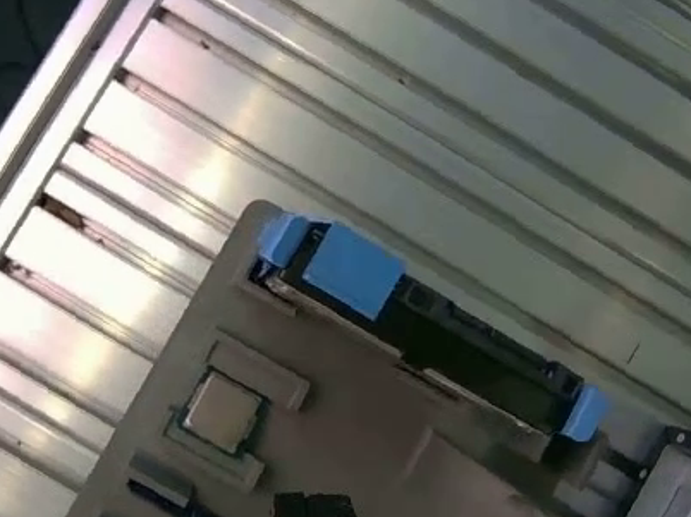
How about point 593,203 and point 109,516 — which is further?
point 593,203

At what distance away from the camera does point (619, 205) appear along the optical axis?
1.299 ft

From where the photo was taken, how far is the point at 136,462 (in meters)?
0.331

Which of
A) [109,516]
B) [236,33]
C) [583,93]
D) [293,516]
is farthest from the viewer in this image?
[583,93]

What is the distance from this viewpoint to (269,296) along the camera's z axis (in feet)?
1.098

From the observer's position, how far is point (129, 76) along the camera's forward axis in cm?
36.5

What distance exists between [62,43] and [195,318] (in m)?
0.166

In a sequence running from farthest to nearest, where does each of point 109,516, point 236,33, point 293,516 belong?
1. point 236,33
2. point 109,516
3. point 293,516

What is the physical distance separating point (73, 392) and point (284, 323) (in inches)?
4.68

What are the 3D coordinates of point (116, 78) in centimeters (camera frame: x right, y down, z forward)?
(-12.6, -9.9, 36.2)

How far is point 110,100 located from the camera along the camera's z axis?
0.357m

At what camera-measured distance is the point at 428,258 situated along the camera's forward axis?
379 millimetres

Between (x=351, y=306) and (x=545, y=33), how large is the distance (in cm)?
25.6

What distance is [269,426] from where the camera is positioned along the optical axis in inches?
13.87

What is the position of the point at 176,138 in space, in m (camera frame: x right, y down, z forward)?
(-0.092, -0.065, 0.362)

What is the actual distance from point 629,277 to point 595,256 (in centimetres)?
2.2

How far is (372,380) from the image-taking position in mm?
362

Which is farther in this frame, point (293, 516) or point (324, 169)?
point (324, 169)

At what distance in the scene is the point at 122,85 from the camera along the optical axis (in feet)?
1.195

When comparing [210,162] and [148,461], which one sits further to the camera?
[210,162]

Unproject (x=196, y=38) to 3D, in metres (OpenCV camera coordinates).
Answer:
(-0.083, -0.122, 0.371)

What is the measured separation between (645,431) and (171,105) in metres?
0.316

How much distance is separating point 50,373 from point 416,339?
224 mm
